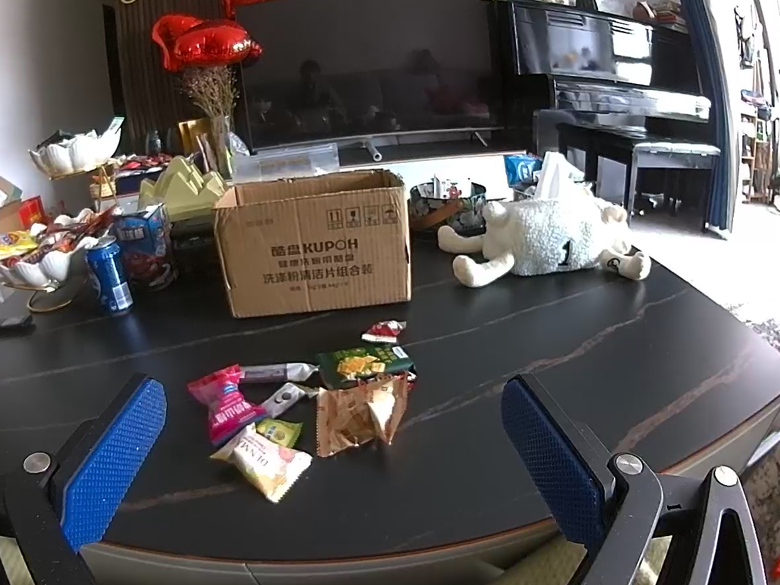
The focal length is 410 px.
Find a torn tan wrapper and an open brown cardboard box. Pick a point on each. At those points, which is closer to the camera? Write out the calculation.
Torn tan wrapper: pixel (361, 411), depth ≈ 30.6 cm
Open brown cardboard box: pixel (318, 242), depth ≈ 48.0 cm
Depths: 30.6 < 48.0
Closer: torn tan wrapper
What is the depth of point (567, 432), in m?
0.075
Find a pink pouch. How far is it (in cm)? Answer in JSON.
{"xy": [225, 404], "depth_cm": 34.4}
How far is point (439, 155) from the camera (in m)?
1.663
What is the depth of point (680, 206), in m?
1.847
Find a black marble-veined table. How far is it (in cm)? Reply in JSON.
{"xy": [560, 348], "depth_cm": 39.1}
